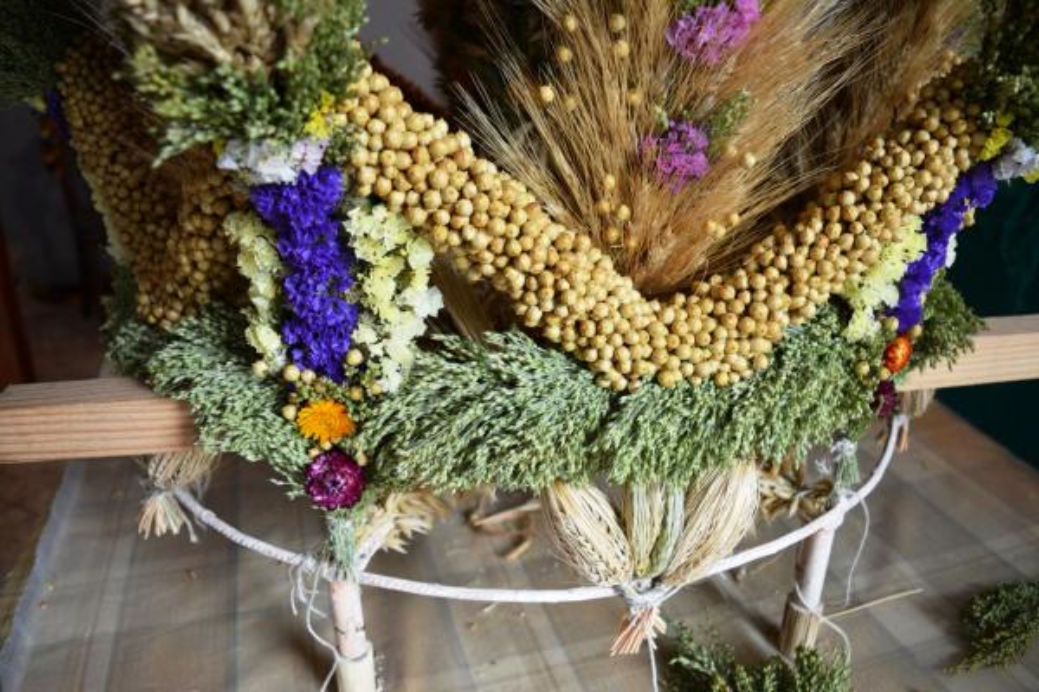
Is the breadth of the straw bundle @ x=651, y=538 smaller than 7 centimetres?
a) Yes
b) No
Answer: b)
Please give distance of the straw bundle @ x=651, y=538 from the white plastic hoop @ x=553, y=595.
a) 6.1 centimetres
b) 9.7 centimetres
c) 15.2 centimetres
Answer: a)
